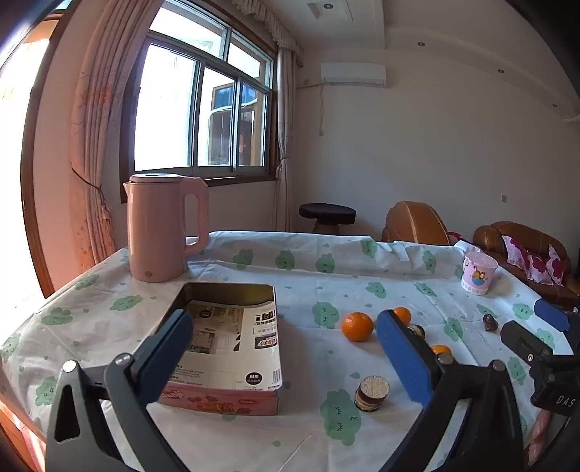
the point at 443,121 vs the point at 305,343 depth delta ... 59 inches
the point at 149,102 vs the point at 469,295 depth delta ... 21 inches
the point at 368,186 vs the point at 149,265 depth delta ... 80 inches
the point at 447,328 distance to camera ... 12 inches
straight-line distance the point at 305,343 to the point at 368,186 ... 98 inches
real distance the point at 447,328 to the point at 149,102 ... 64 inches
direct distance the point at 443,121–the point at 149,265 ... 119 inches
